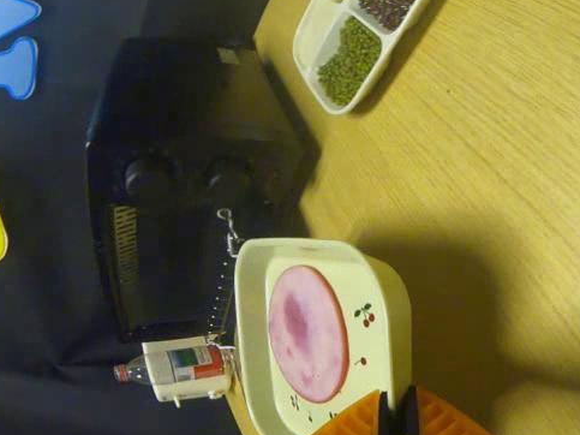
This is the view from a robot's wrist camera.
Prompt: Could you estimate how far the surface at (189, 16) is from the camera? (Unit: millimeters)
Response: 450 millimeters

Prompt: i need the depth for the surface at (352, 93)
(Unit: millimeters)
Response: 256 millimeters

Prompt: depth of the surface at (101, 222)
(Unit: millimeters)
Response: 301 millimeters

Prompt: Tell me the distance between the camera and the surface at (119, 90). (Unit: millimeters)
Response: 292 millimeters

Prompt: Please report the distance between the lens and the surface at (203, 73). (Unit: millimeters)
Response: 355 millimeters

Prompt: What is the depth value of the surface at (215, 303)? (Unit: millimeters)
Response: 470 millimeters

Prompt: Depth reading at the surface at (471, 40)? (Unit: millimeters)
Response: 170 millimeters

